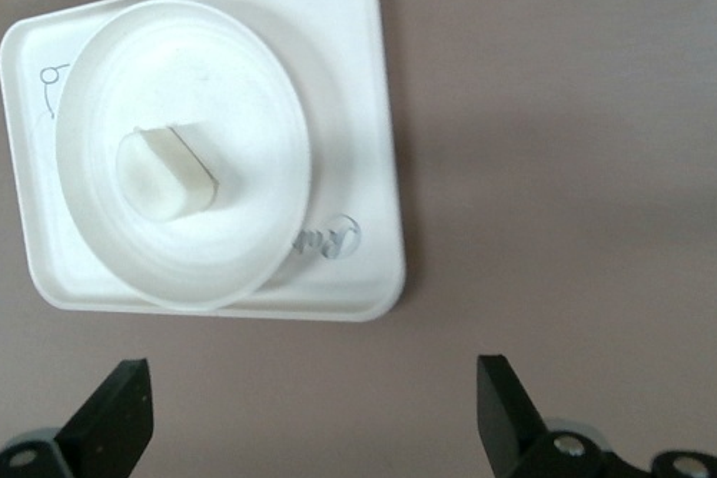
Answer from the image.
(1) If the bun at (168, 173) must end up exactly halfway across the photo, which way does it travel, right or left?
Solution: Right.
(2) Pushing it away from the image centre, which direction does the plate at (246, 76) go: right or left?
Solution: Left.
